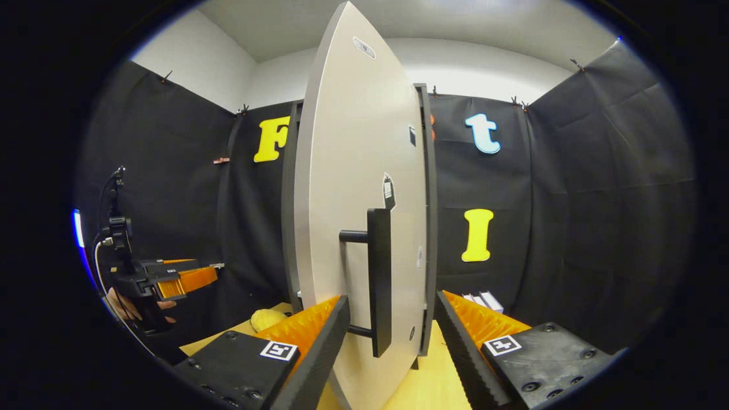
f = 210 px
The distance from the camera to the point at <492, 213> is 947 mm.
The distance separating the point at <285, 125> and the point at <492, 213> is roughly 1377 mm.
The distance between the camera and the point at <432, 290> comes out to 438 mm.
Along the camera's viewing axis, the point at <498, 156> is 968 mm out.
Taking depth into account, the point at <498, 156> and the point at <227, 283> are 1878 mm apart.
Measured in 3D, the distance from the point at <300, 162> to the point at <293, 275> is 502 mm.
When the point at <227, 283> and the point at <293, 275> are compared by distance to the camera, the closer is the point at <293, 275>.
